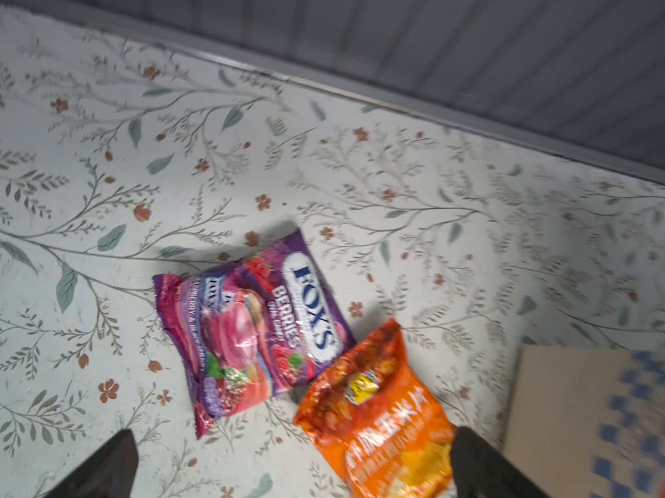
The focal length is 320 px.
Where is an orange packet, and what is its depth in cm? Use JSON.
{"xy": [372, 419], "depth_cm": 27.2}
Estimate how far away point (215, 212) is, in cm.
31.9
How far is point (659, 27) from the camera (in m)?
0.318
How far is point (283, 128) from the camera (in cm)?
35.5
